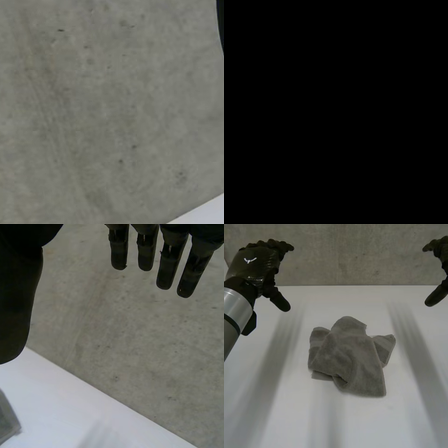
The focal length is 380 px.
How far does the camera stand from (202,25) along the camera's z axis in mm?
817

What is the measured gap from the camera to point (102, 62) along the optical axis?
724 mm

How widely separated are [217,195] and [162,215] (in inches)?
5.28

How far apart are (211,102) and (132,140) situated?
0.201 meters

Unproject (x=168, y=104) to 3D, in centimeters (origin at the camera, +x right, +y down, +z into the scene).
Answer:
(11.1, -1.6, 77.5)

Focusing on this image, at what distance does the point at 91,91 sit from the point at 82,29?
119 millimetres

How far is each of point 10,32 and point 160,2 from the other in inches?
12.37

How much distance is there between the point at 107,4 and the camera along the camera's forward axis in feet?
2.413

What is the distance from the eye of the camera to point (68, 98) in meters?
0.695

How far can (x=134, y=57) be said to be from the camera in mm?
752

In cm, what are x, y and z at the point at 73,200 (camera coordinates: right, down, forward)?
(-7.2, 16.4, 68.8)

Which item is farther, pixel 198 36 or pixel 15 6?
pixel 198 36

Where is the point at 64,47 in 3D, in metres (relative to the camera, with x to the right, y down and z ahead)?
(-0.089, -0.120, 0.698)

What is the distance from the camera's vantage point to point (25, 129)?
2.169ft

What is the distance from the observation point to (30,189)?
2.162ft

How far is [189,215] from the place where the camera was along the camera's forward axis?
2.509 ft

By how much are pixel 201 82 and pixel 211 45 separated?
86 mm

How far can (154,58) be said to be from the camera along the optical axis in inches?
30.26

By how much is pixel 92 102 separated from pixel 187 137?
21.6 cm

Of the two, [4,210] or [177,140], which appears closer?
[4,210]
